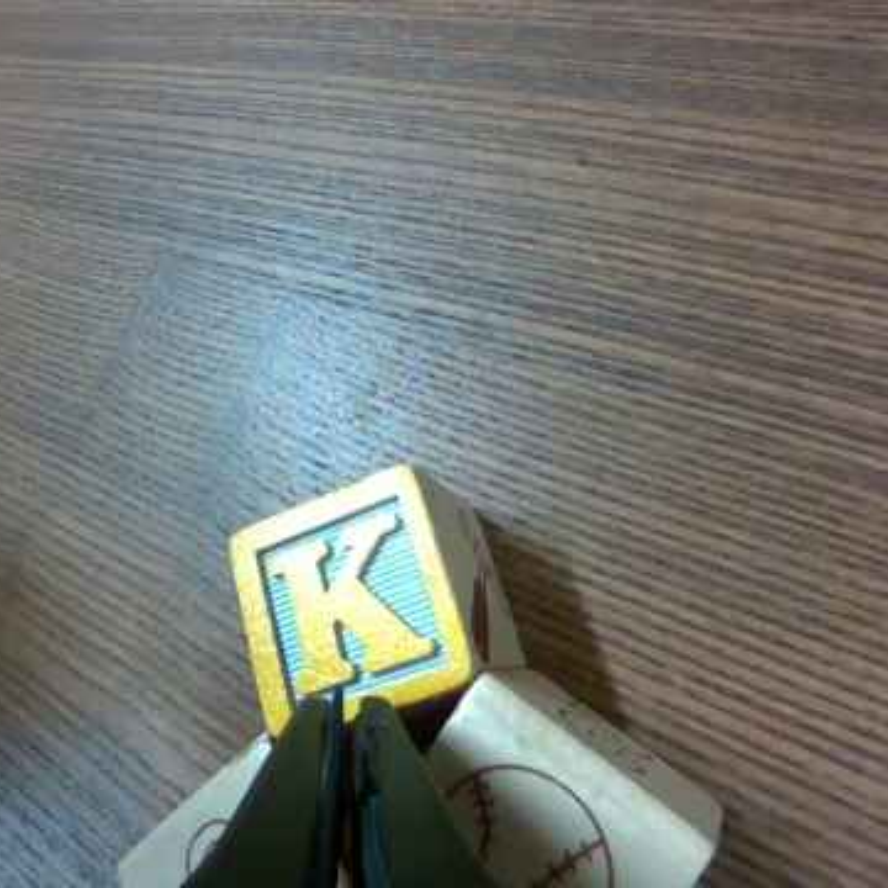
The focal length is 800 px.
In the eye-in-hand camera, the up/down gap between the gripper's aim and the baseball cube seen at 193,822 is 0.8 inches down.
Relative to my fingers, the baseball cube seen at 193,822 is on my left.
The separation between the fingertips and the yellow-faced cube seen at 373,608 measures 0.6 inches.
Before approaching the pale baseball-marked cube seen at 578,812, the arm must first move 1.0 inches right and 0.1 inches down.
